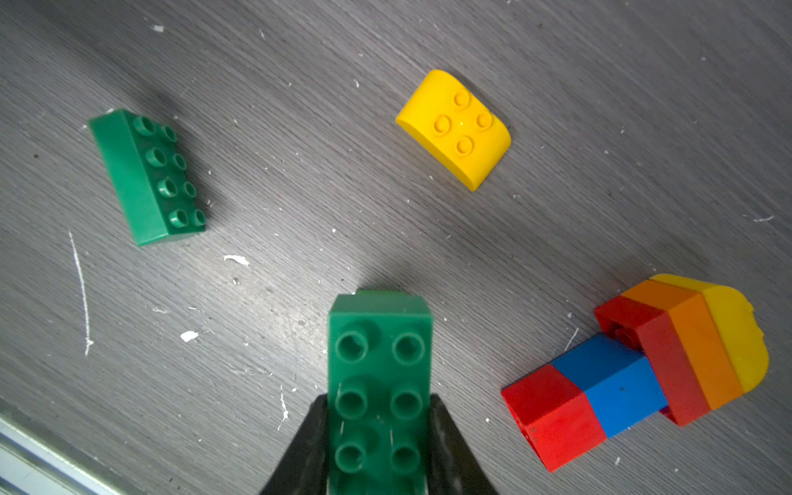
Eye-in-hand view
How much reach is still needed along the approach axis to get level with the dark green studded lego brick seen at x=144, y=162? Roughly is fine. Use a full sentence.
The approach depth from the fingertips to the dark green studded lego brick seen at x=144, y=162 is about 8cm.

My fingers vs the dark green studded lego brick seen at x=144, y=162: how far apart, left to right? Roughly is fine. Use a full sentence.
The lateral offset of the dark green studded lego brick seen at x=144, y=162 from the gripper fingertips is 12cm left.

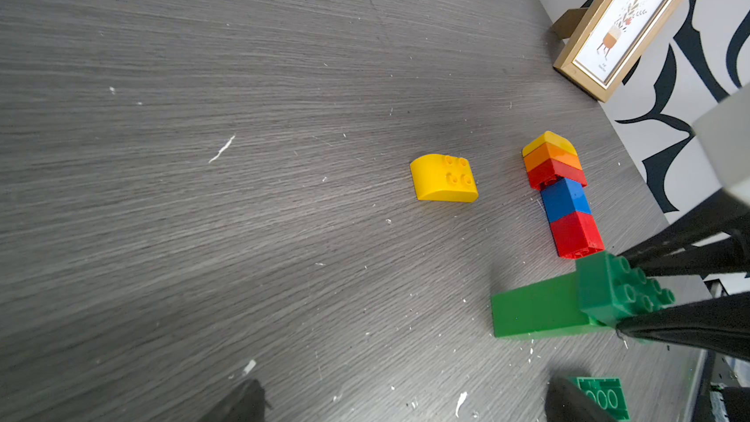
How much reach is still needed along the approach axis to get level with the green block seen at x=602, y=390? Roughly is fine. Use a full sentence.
The approach depth from the fingertips to the green block seen at x=602, y=390 is about 10cm.

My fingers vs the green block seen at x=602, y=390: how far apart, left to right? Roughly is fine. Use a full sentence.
The lateral offset of the green block seen at x=602, y=390 from the gripper fingertips is 17cm right.

